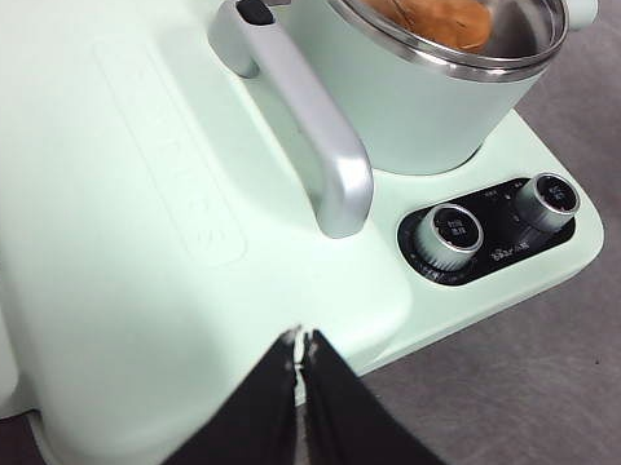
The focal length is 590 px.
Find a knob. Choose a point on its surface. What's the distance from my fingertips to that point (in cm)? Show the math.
Where the fingertips would meet: at (305, 350), depth ≈ 12.3 cm
Knob: at (448, 234), depth ≈ 31.5 cm
Forward = object depth - fingertip depth = 31.5 - 12.3 = 19.2 cm
Right of the fingertips ≈ 7.8 cm
Down from the fingertips ≈ -1.6 cm
Straight-line distance = √(forward² + right² + down²) = √(19.2² + 7.8² + (-1.6)²) = 20.8 cm
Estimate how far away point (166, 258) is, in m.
0.253
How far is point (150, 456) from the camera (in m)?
0.218
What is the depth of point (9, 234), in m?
0.242
